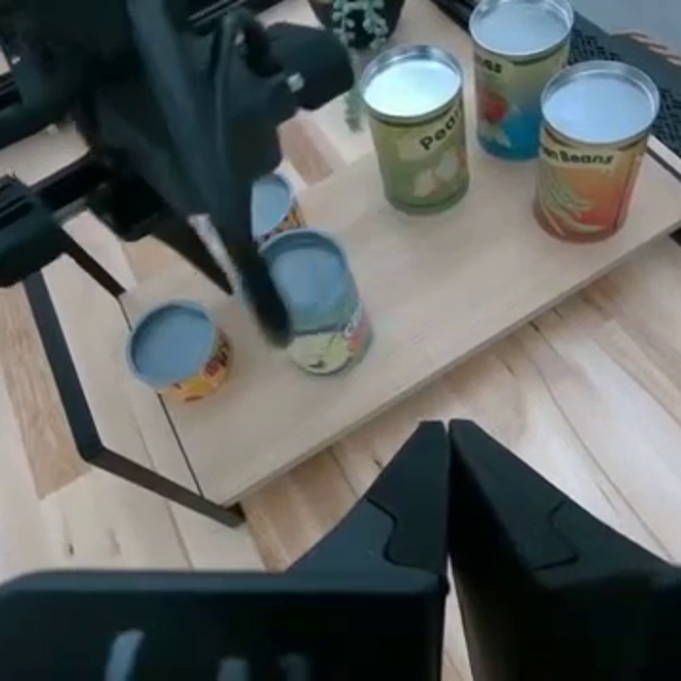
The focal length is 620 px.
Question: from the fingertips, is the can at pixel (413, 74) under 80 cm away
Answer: yes

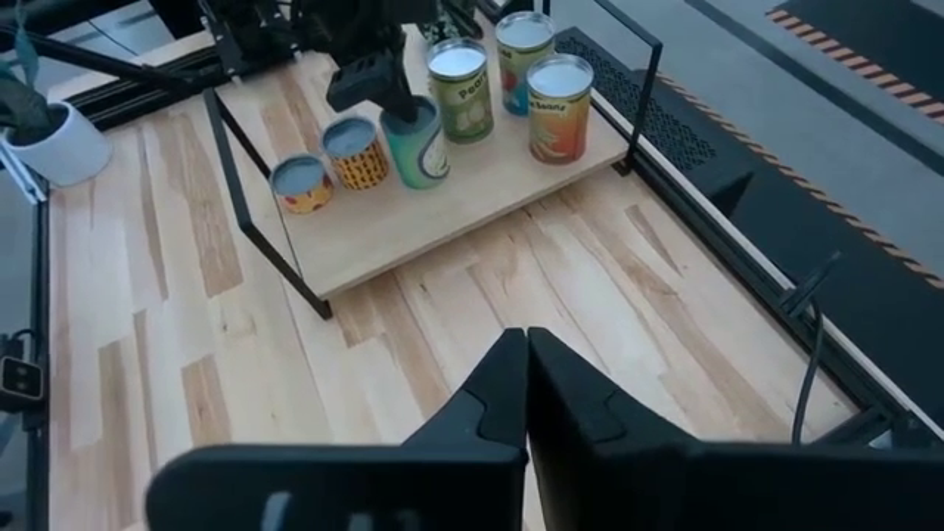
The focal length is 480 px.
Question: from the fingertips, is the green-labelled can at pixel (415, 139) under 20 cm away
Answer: no

